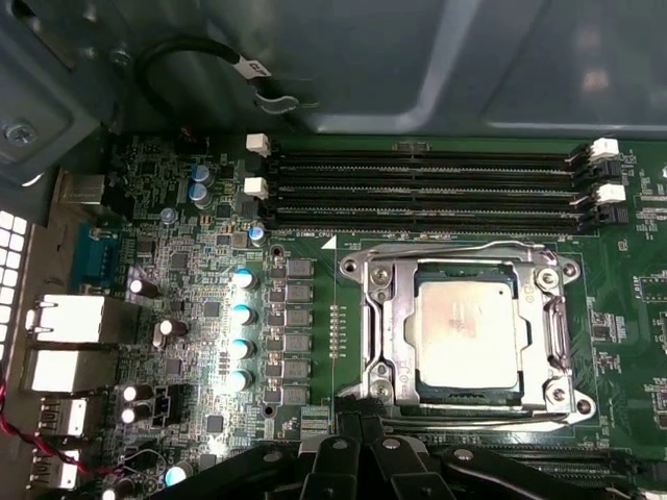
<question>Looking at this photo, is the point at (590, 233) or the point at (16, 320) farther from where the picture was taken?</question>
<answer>point at (590, 233)</answer>
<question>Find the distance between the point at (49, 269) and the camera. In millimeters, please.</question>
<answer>154</answer>
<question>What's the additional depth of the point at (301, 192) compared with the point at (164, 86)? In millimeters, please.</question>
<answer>26</answer>
